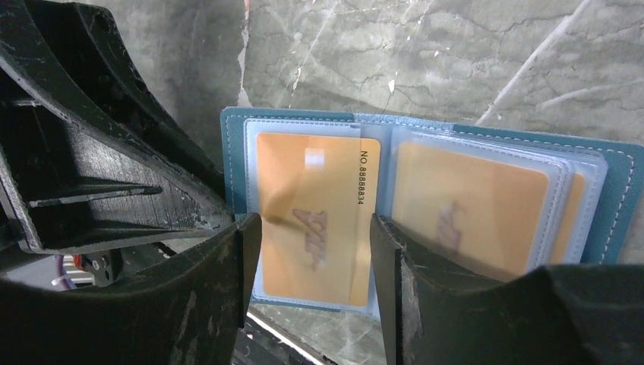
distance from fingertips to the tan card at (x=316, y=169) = 1.0 inches
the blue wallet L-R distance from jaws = 3.9 inches right
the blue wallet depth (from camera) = 4.0 inches
